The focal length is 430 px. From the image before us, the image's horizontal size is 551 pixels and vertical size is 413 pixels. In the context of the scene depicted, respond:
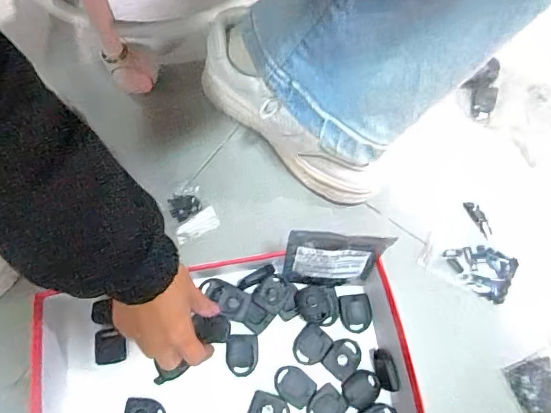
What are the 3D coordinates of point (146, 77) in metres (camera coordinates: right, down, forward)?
(-0.149, -0.149, 0.502)

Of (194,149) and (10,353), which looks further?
(194,149)

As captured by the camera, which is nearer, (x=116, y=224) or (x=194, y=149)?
(x=116, y=224)

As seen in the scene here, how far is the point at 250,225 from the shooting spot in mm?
480

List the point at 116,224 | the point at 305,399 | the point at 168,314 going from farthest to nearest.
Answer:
the point at 305,399 → the point at 168,314 → the point at 116,224

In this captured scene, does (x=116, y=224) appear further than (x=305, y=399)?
No

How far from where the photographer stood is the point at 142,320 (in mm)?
357

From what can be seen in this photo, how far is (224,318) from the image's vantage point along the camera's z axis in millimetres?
429

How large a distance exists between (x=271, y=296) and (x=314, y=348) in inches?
2.63

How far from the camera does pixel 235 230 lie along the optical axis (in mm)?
478

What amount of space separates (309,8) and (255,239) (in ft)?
0.785

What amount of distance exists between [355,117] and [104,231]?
223mm

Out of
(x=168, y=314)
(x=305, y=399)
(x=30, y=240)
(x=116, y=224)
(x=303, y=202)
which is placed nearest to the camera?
(x=30, y=240)

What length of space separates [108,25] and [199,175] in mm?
178

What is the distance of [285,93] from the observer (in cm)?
39.5

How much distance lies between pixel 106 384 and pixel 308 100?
0.328 metres

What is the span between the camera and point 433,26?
0.304 m

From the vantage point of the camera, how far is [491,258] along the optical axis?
0.475m

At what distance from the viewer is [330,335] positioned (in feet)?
1.439

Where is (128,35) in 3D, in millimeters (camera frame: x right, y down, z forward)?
(-168, -194, 494)

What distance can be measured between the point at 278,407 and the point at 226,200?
0.220 m

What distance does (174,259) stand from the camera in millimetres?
353

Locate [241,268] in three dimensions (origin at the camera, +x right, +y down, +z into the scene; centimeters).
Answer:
(-3.6, 6.5, 45.8)
